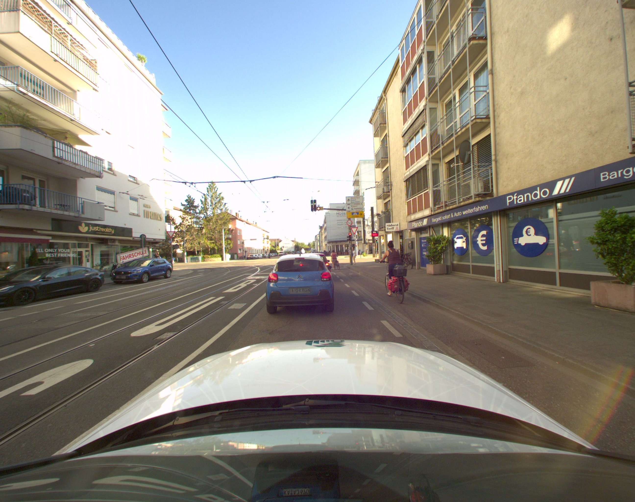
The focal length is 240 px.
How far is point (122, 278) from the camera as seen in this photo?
14.4 meters

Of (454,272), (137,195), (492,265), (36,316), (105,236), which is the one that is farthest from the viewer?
(137,195)

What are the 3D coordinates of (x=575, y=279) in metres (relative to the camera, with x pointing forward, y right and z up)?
(6.00, 6.39, -0.73)

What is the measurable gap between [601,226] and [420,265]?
10.2 metres

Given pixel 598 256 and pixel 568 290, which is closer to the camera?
pixel 598 256

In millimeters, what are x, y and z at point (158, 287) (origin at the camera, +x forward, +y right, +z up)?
(11984, -8258, -1895)

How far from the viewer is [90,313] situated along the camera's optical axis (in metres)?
6.68

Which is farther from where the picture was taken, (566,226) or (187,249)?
(187,249)

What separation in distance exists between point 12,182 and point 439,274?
2285 centimetres

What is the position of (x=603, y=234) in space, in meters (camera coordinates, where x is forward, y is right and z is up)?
(4.66, 5.53, 0.29)

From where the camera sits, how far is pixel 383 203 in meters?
21.2

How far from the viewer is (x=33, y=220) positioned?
504 inches

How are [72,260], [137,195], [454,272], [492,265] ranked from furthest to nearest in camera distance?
[137,195] → [72,260] → [454,272] → [492,265]

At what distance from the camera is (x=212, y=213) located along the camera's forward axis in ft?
188

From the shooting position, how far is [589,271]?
571cm

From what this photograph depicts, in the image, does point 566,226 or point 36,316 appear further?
point 36,316

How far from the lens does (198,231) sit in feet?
183

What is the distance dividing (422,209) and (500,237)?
482 centimetres

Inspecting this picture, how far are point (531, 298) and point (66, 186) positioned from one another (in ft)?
78.7

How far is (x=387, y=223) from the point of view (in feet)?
62.7

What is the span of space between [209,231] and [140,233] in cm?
3912

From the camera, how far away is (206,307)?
271 inches

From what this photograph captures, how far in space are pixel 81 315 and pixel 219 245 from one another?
58.9 meters
